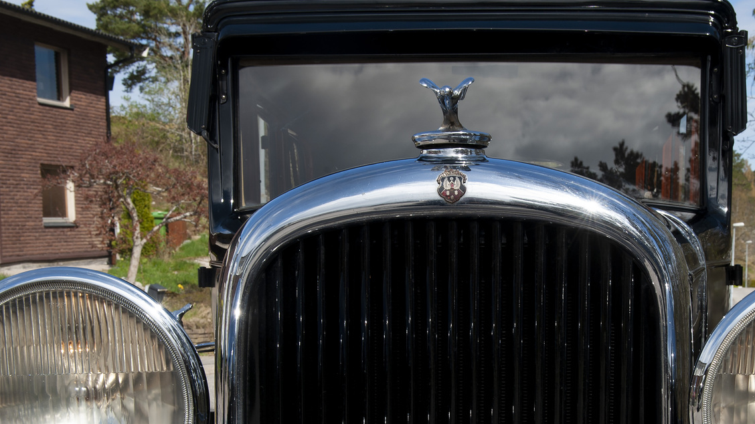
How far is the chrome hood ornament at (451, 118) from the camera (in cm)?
134.0
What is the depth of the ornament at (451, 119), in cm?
134.0
